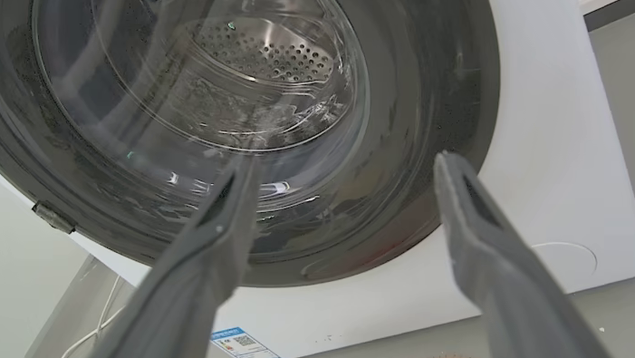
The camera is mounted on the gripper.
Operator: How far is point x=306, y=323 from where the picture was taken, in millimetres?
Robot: It's about 668 mm away.
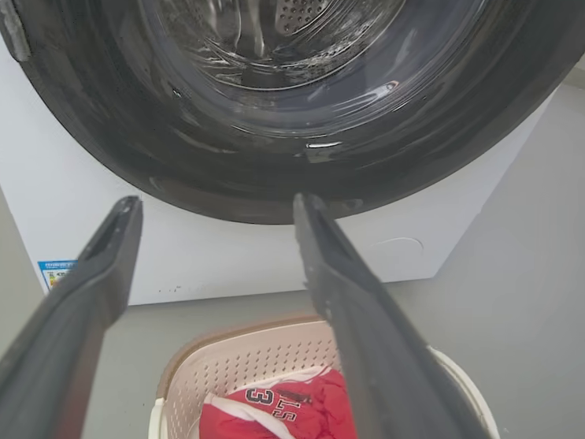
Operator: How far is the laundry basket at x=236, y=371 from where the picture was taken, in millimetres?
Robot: It's about 484 mm away.
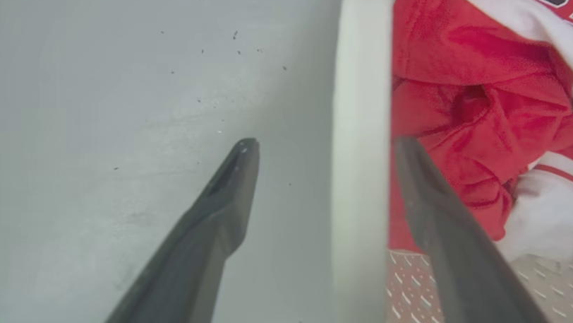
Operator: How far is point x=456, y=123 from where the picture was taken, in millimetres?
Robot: It's about 180 mm away.
